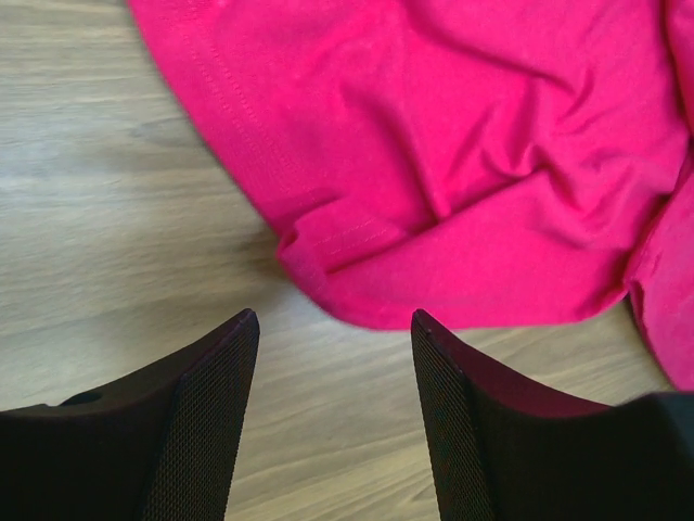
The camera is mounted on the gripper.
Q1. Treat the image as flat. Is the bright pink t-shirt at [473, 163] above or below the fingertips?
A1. above

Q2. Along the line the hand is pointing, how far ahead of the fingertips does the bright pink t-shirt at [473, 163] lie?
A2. approximately 9.2 cm

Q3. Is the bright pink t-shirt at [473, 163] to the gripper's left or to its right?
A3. right

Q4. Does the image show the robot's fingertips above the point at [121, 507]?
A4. yes

